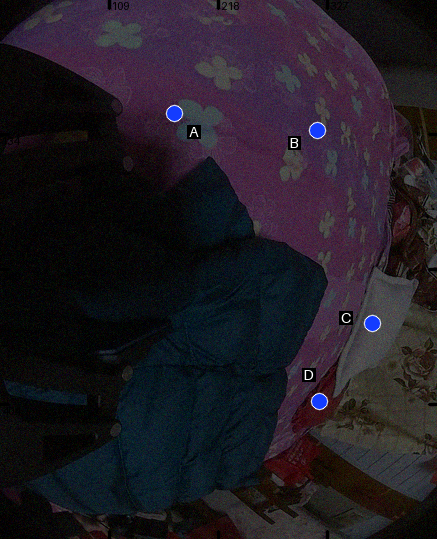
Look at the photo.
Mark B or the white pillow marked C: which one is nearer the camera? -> mark B
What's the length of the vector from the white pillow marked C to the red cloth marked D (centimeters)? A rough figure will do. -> 30 centimetres
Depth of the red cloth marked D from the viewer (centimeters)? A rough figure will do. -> 51 centimetres
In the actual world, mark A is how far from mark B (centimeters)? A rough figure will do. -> 18 centimetres
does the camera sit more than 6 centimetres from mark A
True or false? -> true
